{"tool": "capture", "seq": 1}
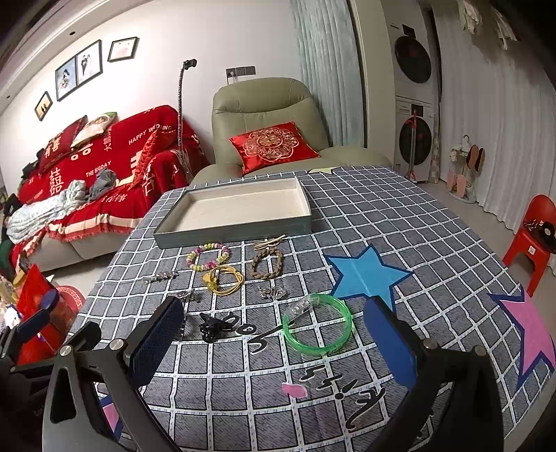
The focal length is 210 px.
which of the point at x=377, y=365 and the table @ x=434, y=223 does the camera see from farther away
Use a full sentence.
As for the point at x=377, y=365 and the table @ x=434, y=223, the farther away is the table @ x=434, y=223.
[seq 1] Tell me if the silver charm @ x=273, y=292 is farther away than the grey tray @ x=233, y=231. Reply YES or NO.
NO
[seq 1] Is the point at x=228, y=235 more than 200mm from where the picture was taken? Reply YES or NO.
YES
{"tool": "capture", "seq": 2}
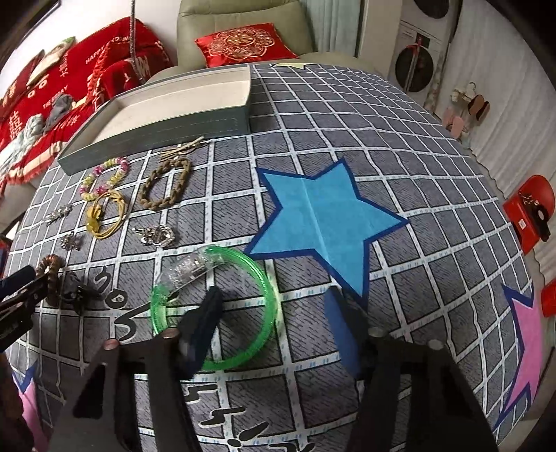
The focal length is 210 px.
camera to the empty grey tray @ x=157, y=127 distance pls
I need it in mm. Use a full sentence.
Measured from the camera, the empty grey tray @ x=157, y=127 is 182mm away.
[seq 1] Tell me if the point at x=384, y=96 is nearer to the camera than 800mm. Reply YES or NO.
NO
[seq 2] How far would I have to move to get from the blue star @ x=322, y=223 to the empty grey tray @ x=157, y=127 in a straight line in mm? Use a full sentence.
Taking depth into account, the blue star @ x=322, y=223 and the empty grey tray @ x=157, y=127 are 193mm apart.
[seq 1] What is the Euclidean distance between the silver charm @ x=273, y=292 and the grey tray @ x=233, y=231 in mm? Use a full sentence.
Between the silver charm @ x=273, y=292 and the grey tray @ x=233, y=231, the distance is 136mm.
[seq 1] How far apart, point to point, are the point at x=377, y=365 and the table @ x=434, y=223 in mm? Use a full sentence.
A string stretched from the point at x=377, y=365 to the table @ x=434, y=223 would measure 328mm.
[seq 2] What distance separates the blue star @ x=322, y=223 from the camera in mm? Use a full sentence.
Measured from the camera, the blue star @ x=322, y=223 is 152mm away.
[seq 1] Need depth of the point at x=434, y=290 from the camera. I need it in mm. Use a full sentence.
The distance between the camera and the point at x=434, y=290 comes out to 218mm.
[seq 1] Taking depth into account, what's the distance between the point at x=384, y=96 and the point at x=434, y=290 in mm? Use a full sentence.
Taking depth into account, the point at x=384, y=96 and the point at x=434, y=290 are 1409mm apart.
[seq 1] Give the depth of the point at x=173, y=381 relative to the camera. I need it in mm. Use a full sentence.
The distance from the camera to the point at x=173, y=381 is 167mm.
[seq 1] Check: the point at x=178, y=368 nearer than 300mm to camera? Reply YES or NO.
YES
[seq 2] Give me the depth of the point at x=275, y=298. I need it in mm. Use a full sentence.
Seen from the camera, the point at x=275, y=298 lies at a depth of 117mm.
